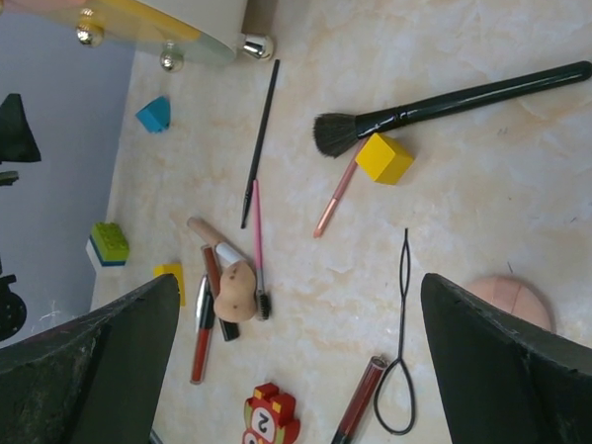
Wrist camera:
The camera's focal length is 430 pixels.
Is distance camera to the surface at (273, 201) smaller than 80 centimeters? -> Yes
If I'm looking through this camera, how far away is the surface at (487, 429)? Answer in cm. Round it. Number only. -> 9
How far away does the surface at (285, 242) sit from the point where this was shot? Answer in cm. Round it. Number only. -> 39
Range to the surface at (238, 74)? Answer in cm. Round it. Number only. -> 45
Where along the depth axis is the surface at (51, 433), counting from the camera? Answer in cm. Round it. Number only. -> 8
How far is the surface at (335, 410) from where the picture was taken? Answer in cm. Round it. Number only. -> 34
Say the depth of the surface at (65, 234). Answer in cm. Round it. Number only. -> 70
